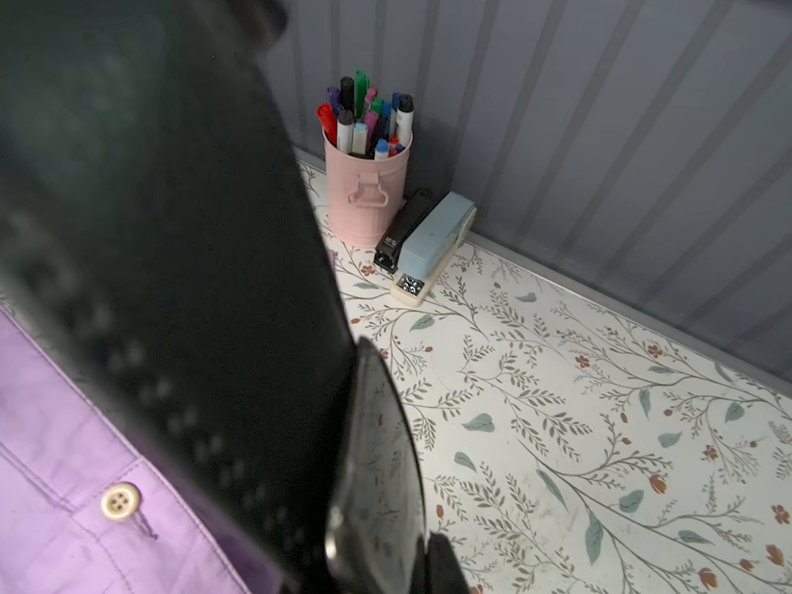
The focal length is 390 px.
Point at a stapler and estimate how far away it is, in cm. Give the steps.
Pixel: (440, 233)
Endpoints: (396, 298), (462, 196)
Span in the image = √((462 − 396)² + (298 − 196)²) = 121 px
True span ≈ 14.2 cm
Distance = focal length × true span / span in the image = 390 × 14.2 / 121 = 45.8 cm
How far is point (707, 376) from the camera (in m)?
0.44
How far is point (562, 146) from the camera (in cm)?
40.8
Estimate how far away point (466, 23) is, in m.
0.37
